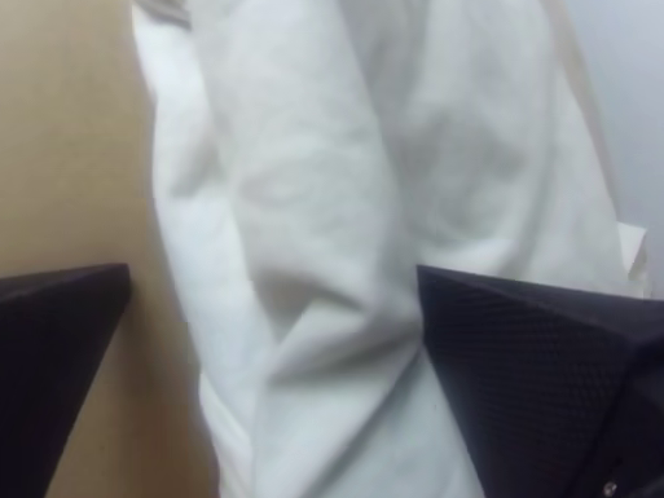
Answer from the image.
The spot at <634, 215> lies at roughly 43.3 cm from the camera.
The spot at <443, 173> has a depth from the camera of 11.2 cm.
Measured from the camera, the spot at <31, 241> is 9.5 cm away.
The distance from the camera to the spot at <341, 426> is 8.5 cm.
